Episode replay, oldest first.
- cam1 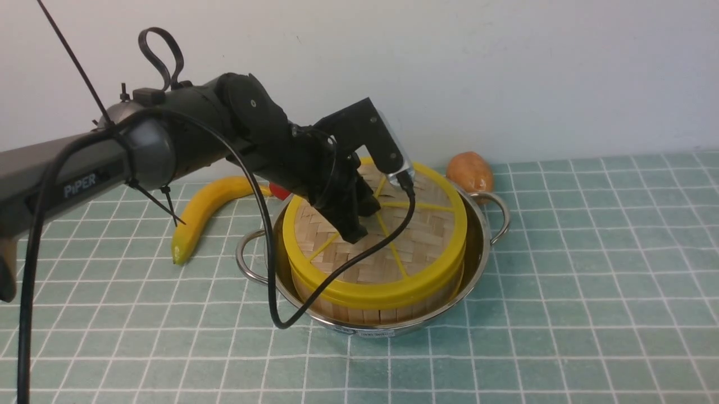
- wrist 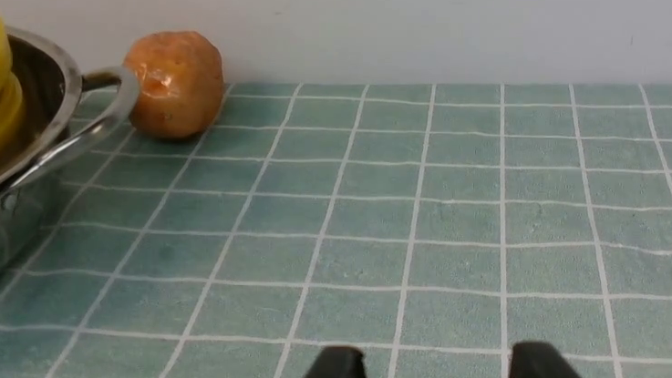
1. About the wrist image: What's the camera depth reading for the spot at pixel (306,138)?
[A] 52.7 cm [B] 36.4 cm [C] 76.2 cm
[A] 52.7 cm
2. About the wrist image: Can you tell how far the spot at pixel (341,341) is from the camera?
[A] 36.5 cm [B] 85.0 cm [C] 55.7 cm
[A] 36.5 cm
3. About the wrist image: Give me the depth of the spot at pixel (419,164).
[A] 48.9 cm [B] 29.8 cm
[A] 48.9 cm
